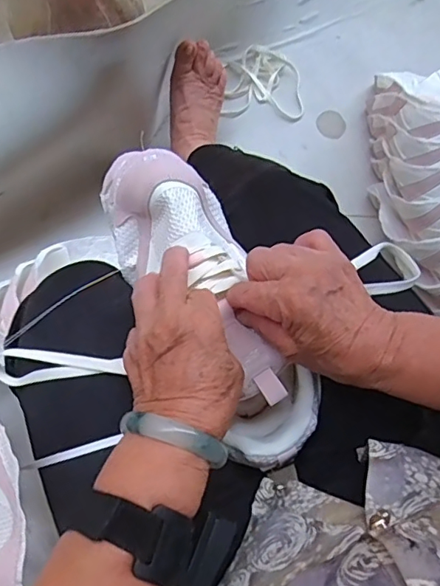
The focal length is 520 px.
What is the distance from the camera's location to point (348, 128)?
33.69 inches

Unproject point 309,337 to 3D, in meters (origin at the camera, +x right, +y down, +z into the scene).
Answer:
(0.056, 0.028, 0.324)

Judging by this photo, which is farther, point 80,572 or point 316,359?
point 316,359

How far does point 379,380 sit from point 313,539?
4.08 inches

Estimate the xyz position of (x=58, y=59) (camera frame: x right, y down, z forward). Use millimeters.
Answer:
(-184, -266, 592)

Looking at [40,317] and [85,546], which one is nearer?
[85,546]

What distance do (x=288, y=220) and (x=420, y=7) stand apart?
72.8 cm

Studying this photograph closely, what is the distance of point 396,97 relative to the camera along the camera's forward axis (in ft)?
2.49

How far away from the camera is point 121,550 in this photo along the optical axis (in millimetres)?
252

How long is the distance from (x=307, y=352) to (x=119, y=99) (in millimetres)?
500

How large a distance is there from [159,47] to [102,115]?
11.5 cm

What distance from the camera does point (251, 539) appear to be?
0.35 meters

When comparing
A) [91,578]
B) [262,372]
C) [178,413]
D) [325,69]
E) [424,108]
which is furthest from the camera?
[325,69]

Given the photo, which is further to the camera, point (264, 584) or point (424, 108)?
point (424, 108)

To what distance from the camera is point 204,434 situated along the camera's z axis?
292 millimetres

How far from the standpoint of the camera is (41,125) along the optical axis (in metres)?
0.63

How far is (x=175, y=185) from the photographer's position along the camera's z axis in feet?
1.27

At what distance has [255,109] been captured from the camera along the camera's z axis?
85.4 cm

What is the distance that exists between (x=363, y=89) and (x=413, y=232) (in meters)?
0.29

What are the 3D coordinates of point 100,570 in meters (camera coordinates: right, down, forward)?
(-0.056, 0.131, 0.242)

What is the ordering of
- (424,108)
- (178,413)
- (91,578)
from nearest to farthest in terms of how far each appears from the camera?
(91,578) < (178,413) < (424,108)

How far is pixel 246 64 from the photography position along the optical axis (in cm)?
86.3

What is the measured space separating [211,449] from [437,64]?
2.783ft
